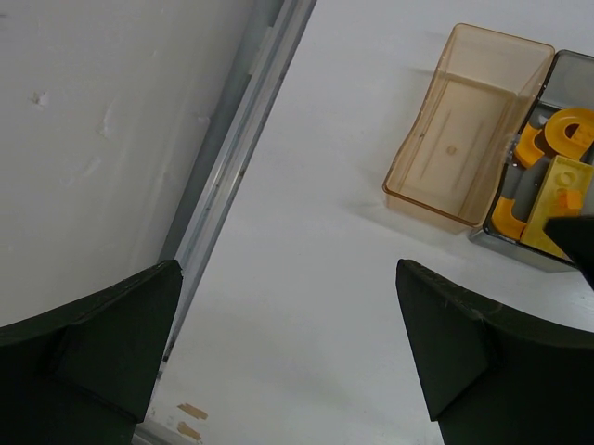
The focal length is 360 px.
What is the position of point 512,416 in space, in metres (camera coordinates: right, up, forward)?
(0.042, -0.037, 0.070)

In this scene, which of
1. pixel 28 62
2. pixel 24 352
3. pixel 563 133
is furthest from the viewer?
pixel 563 133

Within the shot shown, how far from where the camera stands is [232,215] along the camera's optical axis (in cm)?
37.9

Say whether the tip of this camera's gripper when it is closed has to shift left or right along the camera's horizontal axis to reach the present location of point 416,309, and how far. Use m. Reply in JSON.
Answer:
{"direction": "right", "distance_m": 0.046}

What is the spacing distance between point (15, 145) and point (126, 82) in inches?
4.35

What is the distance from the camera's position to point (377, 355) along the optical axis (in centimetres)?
32.6

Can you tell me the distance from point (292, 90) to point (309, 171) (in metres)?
0.10

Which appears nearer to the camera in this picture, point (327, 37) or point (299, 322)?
point (299, 322)

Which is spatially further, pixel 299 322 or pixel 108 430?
pixel 299 322

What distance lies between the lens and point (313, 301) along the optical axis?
1.135 ft

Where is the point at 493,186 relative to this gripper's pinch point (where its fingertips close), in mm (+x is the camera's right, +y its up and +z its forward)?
(154, 48, 127)

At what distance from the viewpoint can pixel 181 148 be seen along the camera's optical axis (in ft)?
1.40

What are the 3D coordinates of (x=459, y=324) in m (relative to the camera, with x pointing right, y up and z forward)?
(0.040, -0.024, 0.091)

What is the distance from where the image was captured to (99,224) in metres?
0.34

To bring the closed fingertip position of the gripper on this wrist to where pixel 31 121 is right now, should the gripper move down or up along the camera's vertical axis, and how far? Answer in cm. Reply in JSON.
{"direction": "up", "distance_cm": 8.9}

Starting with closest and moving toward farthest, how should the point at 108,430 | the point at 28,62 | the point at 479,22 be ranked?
the point at 108,430 < the point at 28,62 < the point at 479,22

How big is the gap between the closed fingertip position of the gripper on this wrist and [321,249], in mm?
206

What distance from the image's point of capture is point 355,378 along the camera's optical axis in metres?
0.33

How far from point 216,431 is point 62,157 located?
27.6 centimetres

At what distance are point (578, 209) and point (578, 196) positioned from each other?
0.01 meters

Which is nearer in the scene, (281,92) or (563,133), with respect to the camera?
(563,133)

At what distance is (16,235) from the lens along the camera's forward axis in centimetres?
26.2

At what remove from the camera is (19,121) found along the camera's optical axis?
0.24 metres

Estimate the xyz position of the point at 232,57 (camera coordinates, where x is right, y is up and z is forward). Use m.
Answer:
(-0.089, 0.225, 0.476)

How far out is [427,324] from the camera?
0.375ft

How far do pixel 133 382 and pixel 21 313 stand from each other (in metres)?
0.25

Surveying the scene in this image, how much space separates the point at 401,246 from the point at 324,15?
0.890 feet
